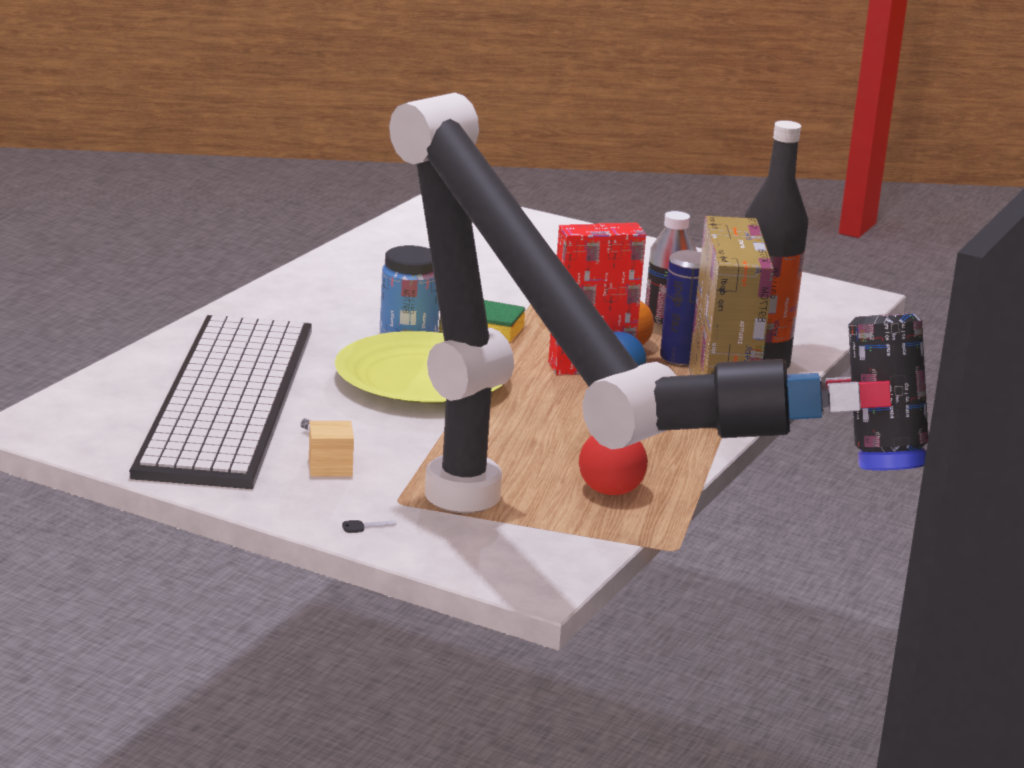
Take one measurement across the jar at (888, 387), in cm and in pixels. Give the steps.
Real span: about 12.9 cm
Endpoints: (884, 314), (893, 469)
Apparent span = sqrt((893 - 884)^2 + (469 - 314)^2) = 155 px
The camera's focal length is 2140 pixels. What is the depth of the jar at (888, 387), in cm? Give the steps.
Distance = focal length * real span / apparent span = 2140 * 12.9 / 155 = 178.1 cm
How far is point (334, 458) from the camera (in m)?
2.252
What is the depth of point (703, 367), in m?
2.441
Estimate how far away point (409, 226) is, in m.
2.993
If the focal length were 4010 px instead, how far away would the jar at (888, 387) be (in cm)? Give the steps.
Distance = focal length * real span / apparent span = 4010 * 12.9 / 155 = 333.7 cm
